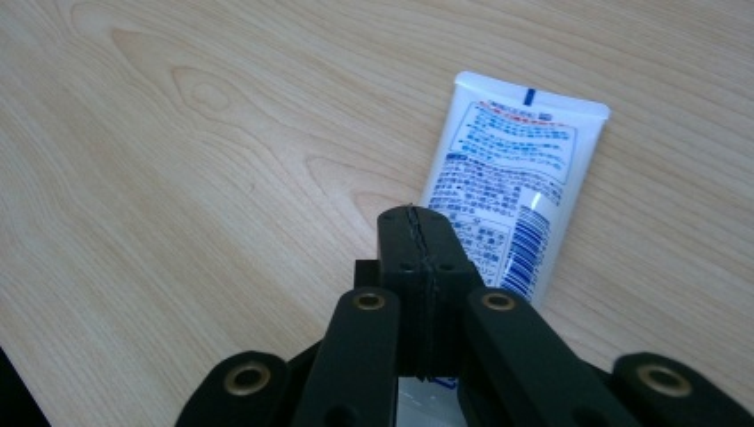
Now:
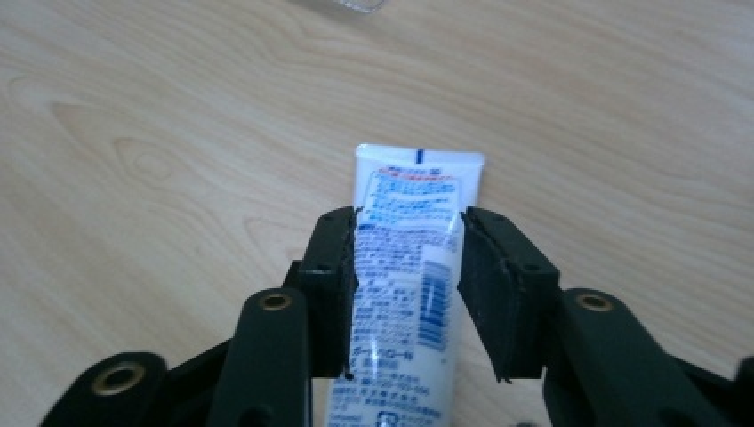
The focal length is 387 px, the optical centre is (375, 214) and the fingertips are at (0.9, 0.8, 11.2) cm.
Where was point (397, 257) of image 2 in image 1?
[488, 195]
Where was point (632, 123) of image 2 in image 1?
out of view
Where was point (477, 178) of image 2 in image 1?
[598, 131]
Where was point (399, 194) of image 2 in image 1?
[499, 132]
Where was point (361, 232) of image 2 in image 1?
[450, 161]
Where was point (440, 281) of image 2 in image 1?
[535, 232]
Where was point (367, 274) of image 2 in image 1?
[449, 207]
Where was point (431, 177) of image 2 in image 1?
[539, 121]
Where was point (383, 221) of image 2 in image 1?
[477, 154]
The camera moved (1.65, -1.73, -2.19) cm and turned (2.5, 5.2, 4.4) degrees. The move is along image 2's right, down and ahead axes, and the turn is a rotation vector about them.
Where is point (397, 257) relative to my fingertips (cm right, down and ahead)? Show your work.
In image 1: (488, 195)
Lens distortion: small
With the camera's turn undone = (488, 195) rotated by (-2.5, -5.2, -4.4) degrees = (450, 205)
Disparity in x = 450 - 397 = 53 px
Pixels from centre = 450 - 375 = 75 px
Depth = (focal length * move right - pixels from centre * move ahead) / disparity = (387 * 1.65 - 75 * (-2.19)) / 53 = (638.55 - (-164.25)) / 53 = 802.8 / 53 = 15.1 cm
Right of the camera = (x - centre x) * depth / focal length = (397 - 375) * 15.1 / 387 = 0.9 cm
Down from the camera = (y - centre y) * depth / focal length = (257 - 214) * 15.1 / 387 = 1.7 cm
From the fingertips = (right, down, depth) - fingertips = (0.9, 1.7, 15.1) - (0.9, 0.8, 11.2) = (0.0, 0.9, 3.9) cm
Between the fingers? no
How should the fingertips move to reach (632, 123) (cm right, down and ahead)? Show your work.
In image 1: out of view, so can't triangulate
Estimated depth: about 19.4 cm
Right of the camera = (x - centre x) * depth / focal length = (632 - 375) * 19.4 / 387 = 12.9 cm
Down from the camera = (y - centre y) * depth / focal length = (123 - 214) * 19.4 / 387 = -4.6 cm
From the fingertips = (right, down, depth) - fingertips = (12.9, -4.6, 19.4) - (0.9, 0.8, 11.2) = (12.0, -5.4, 8.2) cm
Between the fingers? no
